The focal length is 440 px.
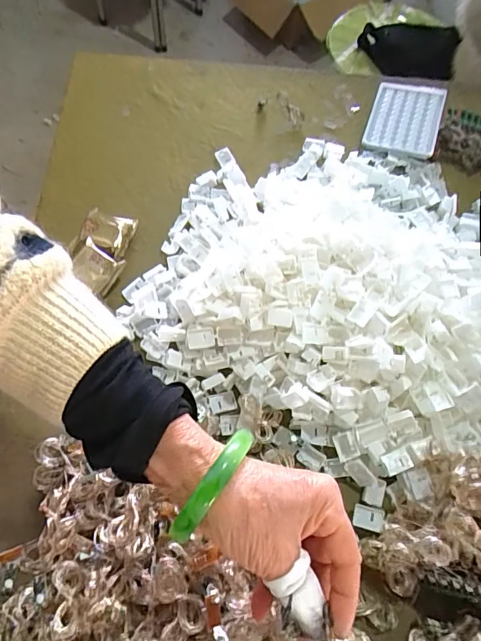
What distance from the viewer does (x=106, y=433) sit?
252 mm

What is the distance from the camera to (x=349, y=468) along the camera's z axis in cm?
42.9

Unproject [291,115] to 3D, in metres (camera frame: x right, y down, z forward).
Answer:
(0.072, -0.289, 0.614)

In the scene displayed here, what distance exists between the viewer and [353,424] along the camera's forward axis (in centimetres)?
42.7

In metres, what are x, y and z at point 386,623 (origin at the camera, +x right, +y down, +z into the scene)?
(0.130, 0.268, 0.386)

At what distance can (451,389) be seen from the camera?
42.1 cm

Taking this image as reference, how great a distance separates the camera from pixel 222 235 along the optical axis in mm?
508

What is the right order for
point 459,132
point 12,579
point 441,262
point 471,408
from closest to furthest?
point 12,579, point 471,408, point 441,262, point 459,132

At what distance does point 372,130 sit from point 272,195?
7.81 inches

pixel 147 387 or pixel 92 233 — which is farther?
pixel 92 233

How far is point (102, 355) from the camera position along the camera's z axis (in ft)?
0.824

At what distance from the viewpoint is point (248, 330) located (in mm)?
460

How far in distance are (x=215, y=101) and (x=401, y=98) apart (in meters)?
0.271

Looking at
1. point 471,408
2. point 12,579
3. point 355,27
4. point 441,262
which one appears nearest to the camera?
point 12,579

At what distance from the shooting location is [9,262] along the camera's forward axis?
0.799ft

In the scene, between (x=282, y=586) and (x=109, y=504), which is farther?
(x=109, y=504)

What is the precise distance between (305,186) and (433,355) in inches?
10.11

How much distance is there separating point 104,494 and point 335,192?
41.1cm

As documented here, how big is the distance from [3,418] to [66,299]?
0.818ft

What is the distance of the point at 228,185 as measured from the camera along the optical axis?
0.534m

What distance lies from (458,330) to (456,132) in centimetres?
31.2

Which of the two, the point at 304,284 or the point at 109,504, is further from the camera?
the point at 304,284

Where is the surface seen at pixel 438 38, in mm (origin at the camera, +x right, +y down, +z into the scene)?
(478, -680, 1053)
